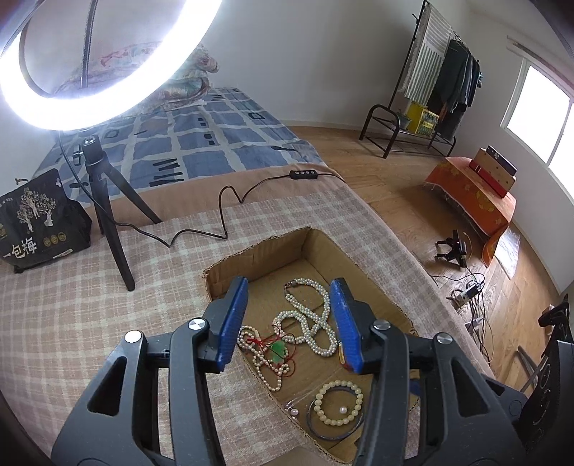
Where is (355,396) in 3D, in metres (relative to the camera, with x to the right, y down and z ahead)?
(0.080, 0.201, 0.195)

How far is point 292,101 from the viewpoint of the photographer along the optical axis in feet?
4.871

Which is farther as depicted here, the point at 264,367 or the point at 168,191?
the point at 168,191

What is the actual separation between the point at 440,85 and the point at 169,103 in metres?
2.123

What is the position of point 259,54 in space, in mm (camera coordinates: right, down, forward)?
(-179, -1106, 1100)

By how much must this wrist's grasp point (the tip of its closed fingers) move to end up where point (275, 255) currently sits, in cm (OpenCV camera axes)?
(-1.6, 0.4, 16.2)

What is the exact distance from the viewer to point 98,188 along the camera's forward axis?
7.38 inches

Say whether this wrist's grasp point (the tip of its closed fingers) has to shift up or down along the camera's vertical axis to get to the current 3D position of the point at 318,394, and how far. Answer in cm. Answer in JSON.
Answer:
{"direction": "down", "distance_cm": 14.8}

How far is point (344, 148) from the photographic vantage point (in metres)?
1.518

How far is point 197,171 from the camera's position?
1.553 feet

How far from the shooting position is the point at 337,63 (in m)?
1.338

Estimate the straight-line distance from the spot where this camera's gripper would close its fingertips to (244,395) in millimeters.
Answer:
167

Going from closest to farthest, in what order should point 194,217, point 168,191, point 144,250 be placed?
point 144,250, point 194,217, point 168,191

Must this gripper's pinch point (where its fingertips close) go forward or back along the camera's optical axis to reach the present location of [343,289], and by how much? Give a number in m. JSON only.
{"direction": "back", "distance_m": 0.026}

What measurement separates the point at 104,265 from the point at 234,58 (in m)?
1.371

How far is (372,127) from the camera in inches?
74.85

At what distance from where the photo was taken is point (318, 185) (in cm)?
49.1

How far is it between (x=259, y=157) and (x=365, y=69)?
1633 millimetres

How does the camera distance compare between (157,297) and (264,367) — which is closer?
(264,367)

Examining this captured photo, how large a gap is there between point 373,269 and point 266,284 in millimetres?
180

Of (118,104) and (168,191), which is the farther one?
(168,191)

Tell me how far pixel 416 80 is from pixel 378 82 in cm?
42.0

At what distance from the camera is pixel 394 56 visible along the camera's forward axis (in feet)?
4.603

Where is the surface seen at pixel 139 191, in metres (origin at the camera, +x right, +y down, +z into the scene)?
(-0.300, -0.071, 0.373)

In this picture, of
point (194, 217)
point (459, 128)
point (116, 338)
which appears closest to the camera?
point (116, 338)

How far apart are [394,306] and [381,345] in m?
0.203

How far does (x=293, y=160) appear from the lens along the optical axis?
1.907 ft
